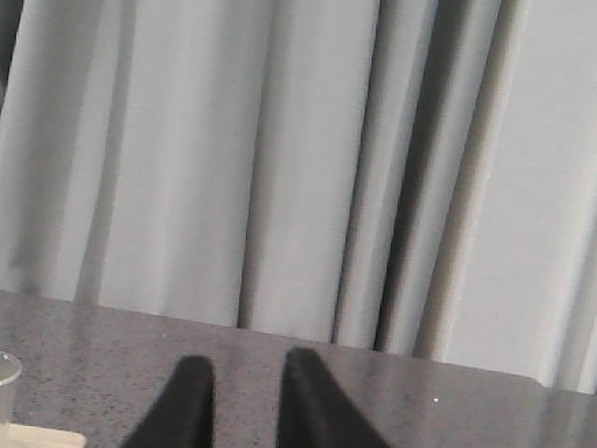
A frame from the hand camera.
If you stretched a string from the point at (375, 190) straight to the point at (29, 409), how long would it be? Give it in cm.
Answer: Approximately 43.0 centimeters
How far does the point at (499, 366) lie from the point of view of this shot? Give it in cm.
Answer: Approximately 79.8 centimeters
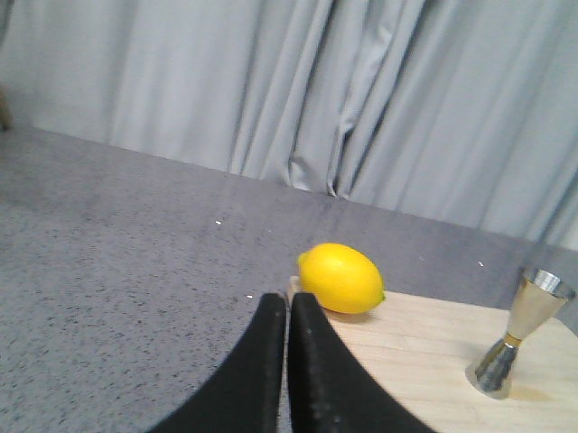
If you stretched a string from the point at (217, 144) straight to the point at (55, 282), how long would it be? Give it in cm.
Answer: Approximately 41.4 centimeters
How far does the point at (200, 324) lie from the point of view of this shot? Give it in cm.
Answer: Approximately 39.1 centimeters
